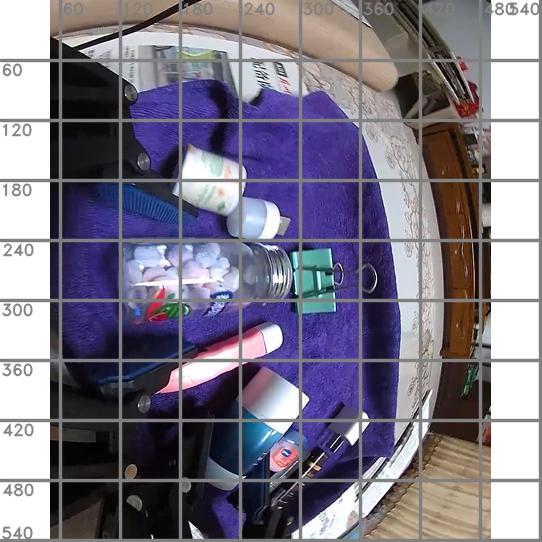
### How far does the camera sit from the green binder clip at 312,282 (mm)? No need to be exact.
157 mm

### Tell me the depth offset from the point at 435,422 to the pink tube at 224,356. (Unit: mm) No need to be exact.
-1681 mm

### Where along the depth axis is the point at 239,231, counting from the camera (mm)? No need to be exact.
121 mm

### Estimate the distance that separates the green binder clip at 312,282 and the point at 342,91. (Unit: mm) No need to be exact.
233 mm

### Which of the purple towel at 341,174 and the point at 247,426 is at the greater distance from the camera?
The purple towel at 341,174

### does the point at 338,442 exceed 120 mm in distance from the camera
Yep

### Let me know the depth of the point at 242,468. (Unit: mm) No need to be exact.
100 mm

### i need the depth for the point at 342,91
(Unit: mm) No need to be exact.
222 mm

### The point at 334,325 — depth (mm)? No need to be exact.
187 mm

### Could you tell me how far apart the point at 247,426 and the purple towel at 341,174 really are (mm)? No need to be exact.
180 mm

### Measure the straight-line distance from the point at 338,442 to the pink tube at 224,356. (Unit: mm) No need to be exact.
153 mm

